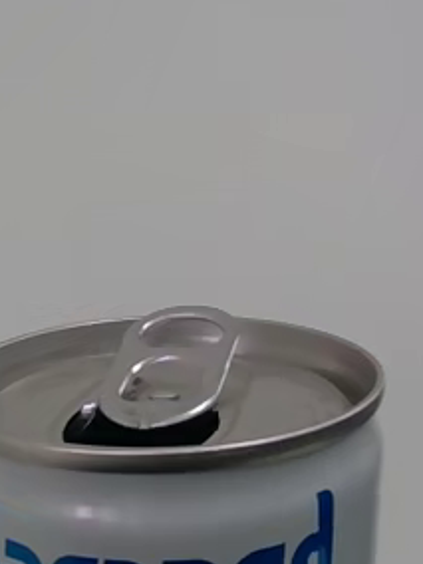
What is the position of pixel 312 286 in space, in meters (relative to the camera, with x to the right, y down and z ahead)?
(0.039, 0.003, 0.303)

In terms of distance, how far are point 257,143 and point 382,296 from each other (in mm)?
94

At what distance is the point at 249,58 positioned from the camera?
279 millimetres

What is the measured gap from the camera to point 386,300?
1.098 ft

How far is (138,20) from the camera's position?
0.25 metres

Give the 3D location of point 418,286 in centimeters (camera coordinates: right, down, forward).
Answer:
(9.1, 0.3, 35.0)

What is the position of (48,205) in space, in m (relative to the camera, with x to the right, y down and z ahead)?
(-0.046, -0.021, 0.225)

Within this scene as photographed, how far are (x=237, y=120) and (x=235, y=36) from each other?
0.03 m

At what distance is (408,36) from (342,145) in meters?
0.06

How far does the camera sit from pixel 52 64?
22.6 centimetres

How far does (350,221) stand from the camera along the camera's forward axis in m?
0.32

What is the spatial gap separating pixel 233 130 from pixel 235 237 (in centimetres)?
3.6

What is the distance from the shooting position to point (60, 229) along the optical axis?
0.23 m

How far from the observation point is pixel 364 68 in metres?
0.32

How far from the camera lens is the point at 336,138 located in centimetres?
31.1

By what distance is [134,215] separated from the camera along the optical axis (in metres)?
0.24
